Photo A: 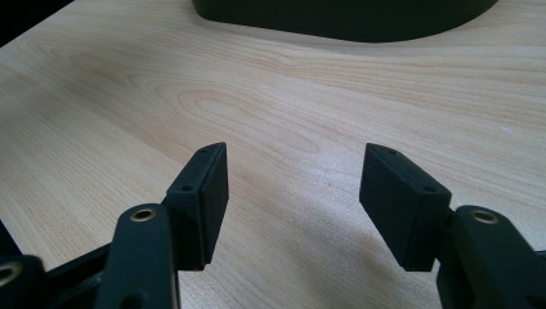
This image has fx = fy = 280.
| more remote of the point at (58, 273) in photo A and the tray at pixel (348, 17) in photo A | the tray at pixel (348, 17) in photo A |
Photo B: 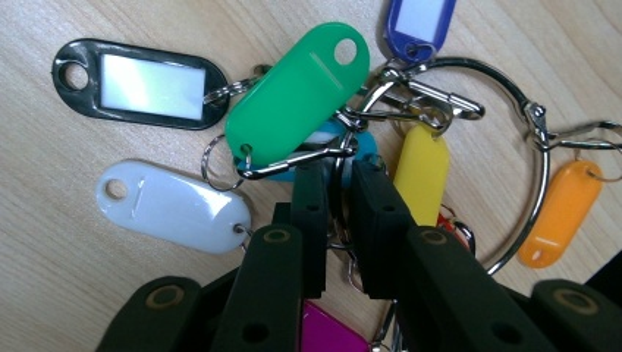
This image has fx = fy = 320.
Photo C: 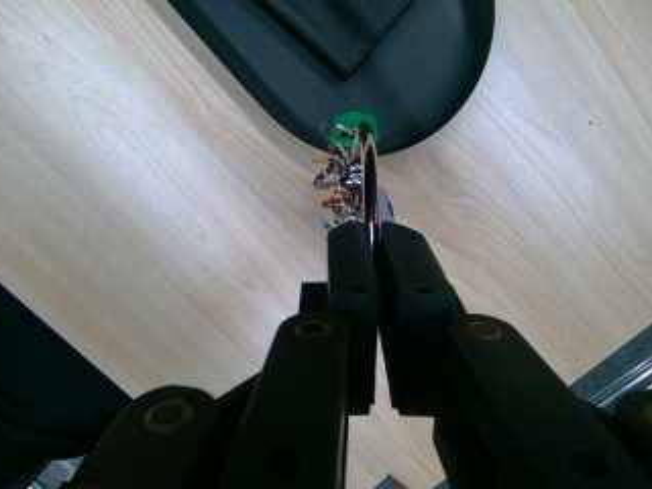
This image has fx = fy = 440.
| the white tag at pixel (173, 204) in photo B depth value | 10.2 centimetres |
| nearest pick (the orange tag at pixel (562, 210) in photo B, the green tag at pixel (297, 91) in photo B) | the green tag |
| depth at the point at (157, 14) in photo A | 31.7 centimetres |
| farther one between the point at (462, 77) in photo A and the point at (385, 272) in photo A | the point at (462, 77) in photo A |
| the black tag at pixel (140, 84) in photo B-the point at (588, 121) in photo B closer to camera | the black tag at pixel (140, 84) in photo B |
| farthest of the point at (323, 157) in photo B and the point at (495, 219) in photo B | the point at (495, 219) in photo B |
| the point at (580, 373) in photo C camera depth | 34.4 centimetres |
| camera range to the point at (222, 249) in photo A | 13.1 centimetres |
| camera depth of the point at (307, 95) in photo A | 17.8 centimetres |
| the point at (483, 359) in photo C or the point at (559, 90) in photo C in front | the point at (483, 359) in photo C |
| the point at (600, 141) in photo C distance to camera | 30.1 centimetres |
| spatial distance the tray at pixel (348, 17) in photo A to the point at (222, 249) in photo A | 16.6 centimetres |
